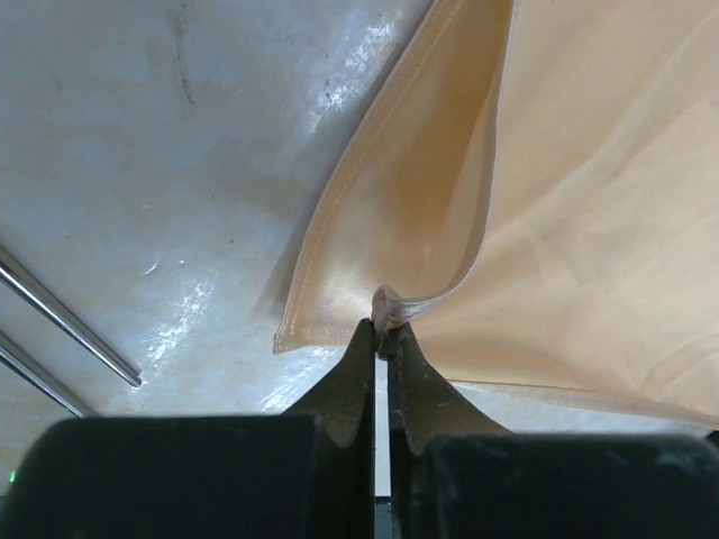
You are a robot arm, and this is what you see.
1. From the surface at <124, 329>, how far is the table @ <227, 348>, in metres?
0.036m
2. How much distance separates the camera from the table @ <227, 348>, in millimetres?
181mm
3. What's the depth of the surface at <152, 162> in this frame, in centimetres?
12.6cm
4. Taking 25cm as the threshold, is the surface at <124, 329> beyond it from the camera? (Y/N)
N
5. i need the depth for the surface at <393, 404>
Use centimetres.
8.5cm
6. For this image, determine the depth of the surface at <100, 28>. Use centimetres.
10.4cm
